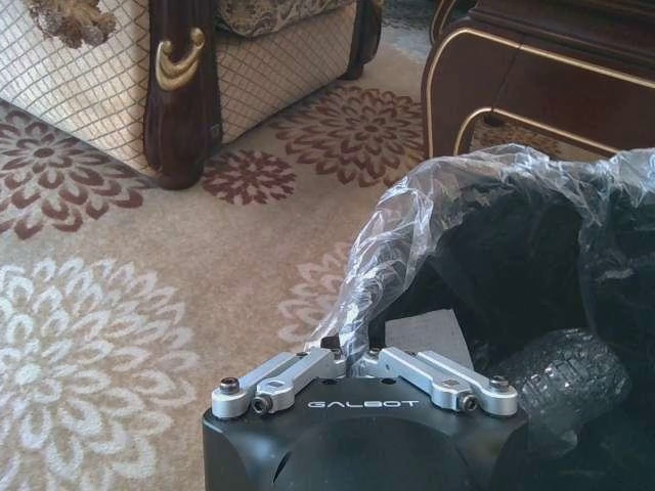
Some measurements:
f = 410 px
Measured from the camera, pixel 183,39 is 68 centimeters away.
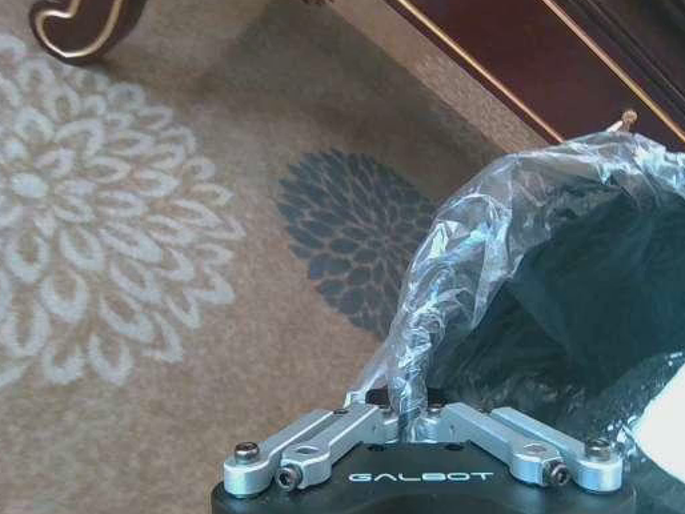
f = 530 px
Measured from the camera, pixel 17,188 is 54 centimeters away.
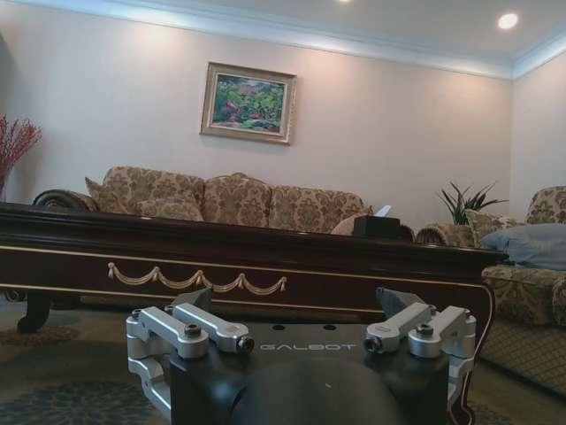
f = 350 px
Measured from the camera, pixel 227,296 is 90 centimeters away.
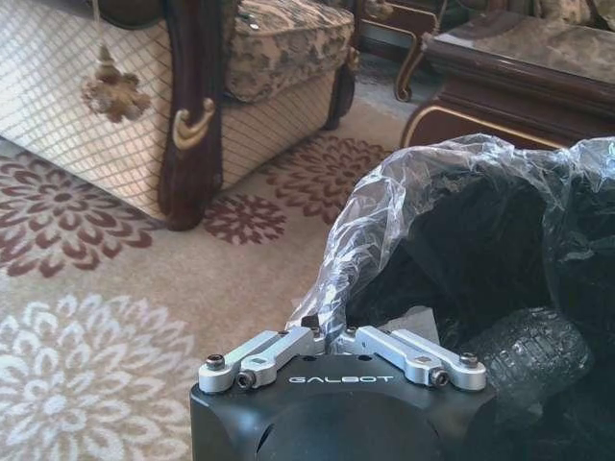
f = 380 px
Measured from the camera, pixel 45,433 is 54 centimeters away.
